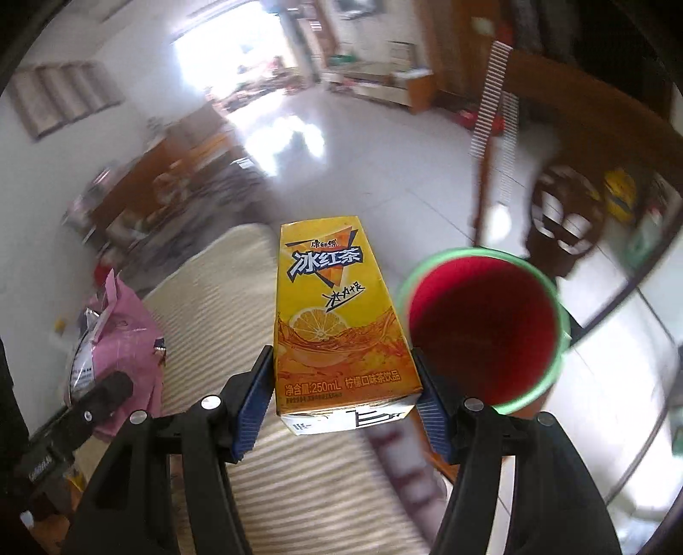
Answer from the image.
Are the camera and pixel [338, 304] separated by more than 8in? no
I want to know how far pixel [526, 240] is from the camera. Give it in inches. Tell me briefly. Around 16.8in.
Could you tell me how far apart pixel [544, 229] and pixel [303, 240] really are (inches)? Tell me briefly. Somewhere around 18.2in.
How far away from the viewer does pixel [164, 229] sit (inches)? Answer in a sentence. It's roughly 23.4in from the lens.
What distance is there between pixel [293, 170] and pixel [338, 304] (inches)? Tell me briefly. Estimated: 85.2in.
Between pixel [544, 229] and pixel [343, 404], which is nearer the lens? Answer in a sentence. Pixel [343, 404] is the nearer one.
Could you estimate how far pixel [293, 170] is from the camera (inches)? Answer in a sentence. Its depth is about 79.0in.
